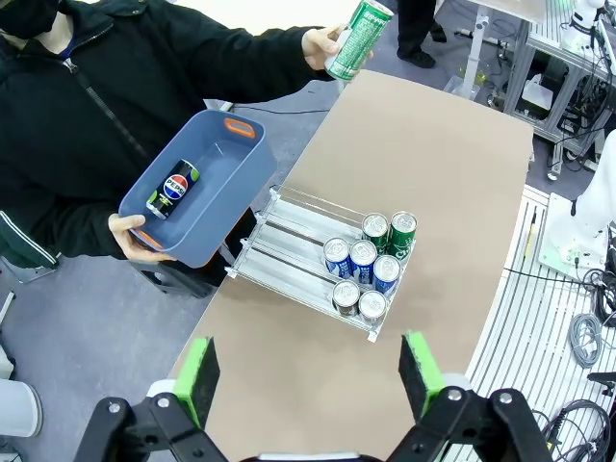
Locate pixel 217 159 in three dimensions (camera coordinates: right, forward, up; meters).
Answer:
(-0.201, 0.723, 0.160)

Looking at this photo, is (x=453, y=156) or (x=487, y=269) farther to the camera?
(x=453, y=156)

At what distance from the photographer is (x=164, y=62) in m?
0.64

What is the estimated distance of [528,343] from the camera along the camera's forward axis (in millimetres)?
755

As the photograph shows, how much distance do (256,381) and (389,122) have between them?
0.76 metres

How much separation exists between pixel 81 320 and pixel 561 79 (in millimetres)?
3419

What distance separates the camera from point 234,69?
25.73 inches

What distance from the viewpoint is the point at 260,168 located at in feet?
2.10

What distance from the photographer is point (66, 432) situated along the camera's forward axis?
150.5 cm

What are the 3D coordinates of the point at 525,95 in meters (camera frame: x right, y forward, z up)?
(1.277, 1.658, 0.813)

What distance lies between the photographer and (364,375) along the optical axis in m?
0.69

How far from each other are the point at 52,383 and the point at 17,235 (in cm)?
98.0

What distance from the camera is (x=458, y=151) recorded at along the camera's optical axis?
868mm

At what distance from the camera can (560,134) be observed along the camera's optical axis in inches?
63.84

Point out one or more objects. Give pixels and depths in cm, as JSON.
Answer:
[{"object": "bin", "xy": [218, 144], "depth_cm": 73.1}, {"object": "dark Pepsi can", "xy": [174, 188], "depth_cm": 64.3}, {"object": "dispenser", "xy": [290, 232], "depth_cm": 84.5}]

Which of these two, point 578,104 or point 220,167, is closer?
point 220,167

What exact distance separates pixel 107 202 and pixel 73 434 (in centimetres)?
185.2

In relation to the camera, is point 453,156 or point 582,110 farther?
point 582,110
